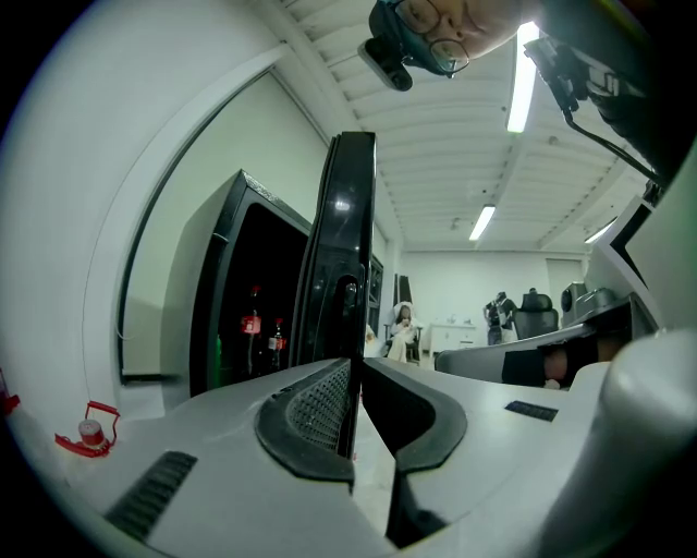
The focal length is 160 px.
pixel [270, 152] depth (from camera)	0.960m
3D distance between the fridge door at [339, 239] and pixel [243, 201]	0.191m
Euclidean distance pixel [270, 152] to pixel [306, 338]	1.400m
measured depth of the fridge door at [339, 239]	0.119m
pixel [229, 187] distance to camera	0.188m
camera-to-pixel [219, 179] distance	0.677m
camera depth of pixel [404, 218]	3.461m
